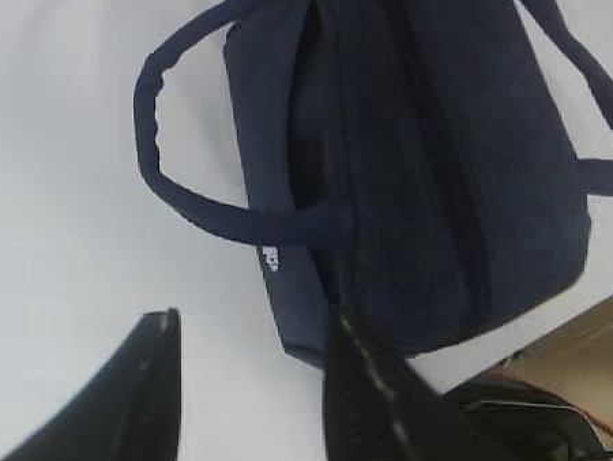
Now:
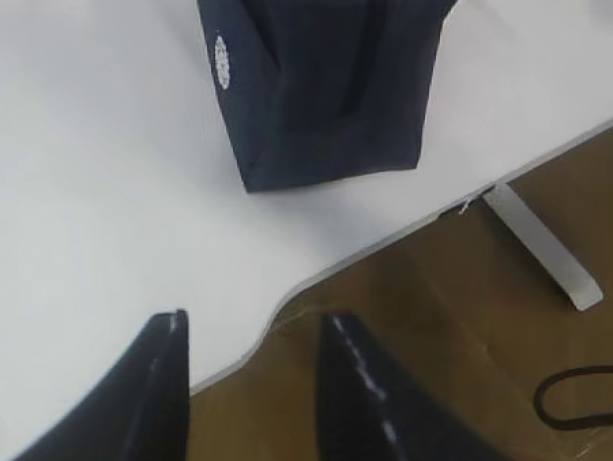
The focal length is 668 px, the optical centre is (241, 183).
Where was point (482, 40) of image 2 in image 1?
hidden
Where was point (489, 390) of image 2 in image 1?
hidden
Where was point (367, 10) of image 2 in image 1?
[457, 337]
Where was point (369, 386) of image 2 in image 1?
on the gripper
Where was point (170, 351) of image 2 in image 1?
on the gripper
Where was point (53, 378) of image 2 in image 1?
out of view
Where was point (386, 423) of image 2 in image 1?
on the gripper
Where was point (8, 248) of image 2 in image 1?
[31, 413]
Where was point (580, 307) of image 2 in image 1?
hidden
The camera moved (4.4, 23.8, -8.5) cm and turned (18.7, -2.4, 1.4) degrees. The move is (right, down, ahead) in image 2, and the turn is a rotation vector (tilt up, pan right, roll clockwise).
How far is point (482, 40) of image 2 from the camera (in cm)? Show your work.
In image 1: hidden, so can't triangulate
Estimated depth ≈ 54.0 cm
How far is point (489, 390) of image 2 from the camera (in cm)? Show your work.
In image 1: hidden, so can't triangulate
Estimated depth ≈ 109.9 cm
